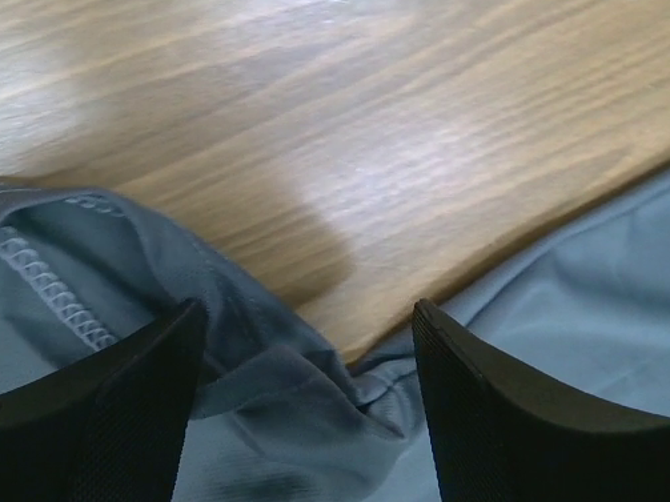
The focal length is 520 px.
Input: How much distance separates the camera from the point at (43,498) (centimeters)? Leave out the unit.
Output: 6.5
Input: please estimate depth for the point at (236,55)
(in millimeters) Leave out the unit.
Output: 138
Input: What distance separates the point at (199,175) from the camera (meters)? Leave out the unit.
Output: 0.144
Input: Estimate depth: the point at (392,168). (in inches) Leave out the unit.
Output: 6.5
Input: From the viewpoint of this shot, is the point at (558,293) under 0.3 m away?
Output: yes
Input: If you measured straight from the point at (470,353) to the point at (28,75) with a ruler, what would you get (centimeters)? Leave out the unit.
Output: 11.9
